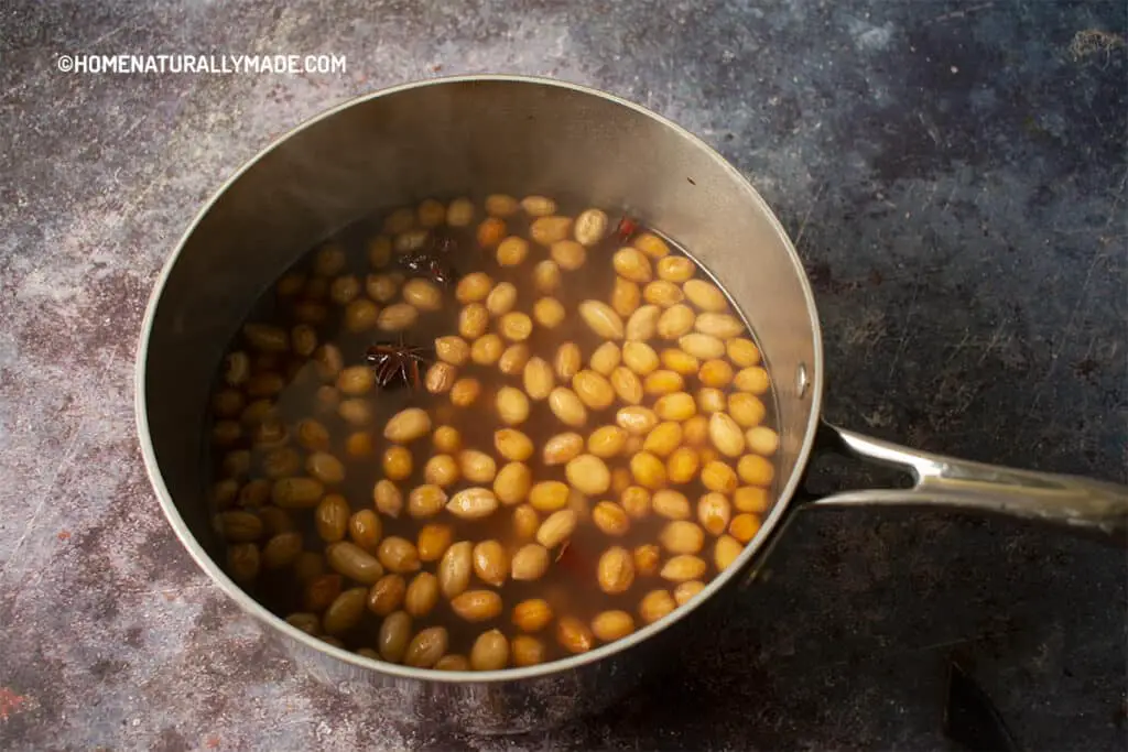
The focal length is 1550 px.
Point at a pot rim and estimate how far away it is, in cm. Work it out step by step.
Position in the image: (523, 671)
Endpoints: (145, 445), (823, 383)
Span in pixels = sqrt((823 - 145)**2 + (445 - 383)**2) = 681 px
Physical span ~ 20.5 cm
Depth = focal length * physical span / span in pixels = 1550 * 20.5 / 681 = 46.7 cm
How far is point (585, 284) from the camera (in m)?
0.605
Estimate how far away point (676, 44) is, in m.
0.674
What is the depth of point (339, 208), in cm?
60.8
